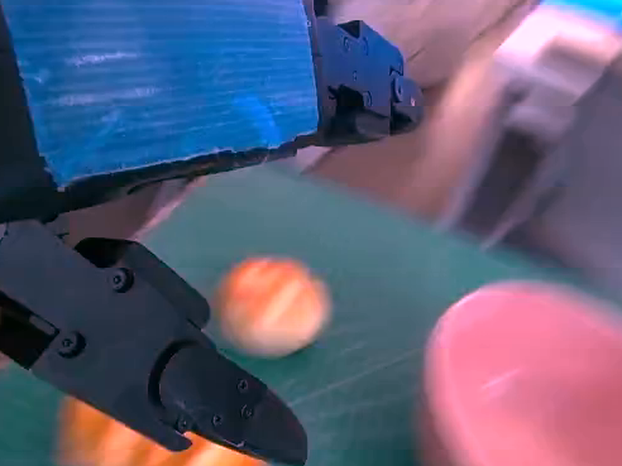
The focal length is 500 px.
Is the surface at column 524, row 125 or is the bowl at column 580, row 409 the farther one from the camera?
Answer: surface at column 524, row 125
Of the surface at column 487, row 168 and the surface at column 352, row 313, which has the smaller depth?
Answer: surface at column 352, row 313
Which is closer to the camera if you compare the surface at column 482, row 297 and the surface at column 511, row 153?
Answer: surface at column 482, row 297
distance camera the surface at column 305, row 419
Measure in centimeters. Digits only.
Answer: 32.4
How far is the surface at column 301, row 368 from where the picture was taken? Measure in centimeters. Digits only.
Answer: 35.3
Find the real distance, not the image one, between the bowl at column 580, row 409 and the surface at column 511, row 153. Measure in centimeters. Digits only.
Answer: 106.1
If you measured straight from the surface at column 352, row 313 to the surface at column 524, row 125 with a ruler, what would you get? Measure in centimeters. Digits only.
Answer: 100.4
